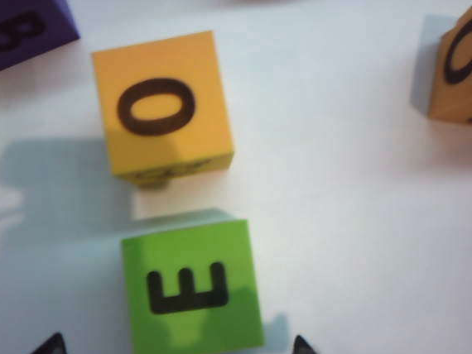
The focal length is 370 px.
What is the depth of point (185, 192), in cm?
19.9
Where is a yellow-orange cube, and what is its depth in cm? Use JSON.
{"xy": [160, 88], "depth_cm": 15.1}
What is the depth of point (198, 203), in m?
0.199
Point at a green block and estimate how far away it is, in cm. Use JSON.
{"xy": [193, 301], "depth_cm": 14.6}
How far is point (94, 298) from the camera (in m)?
0.197
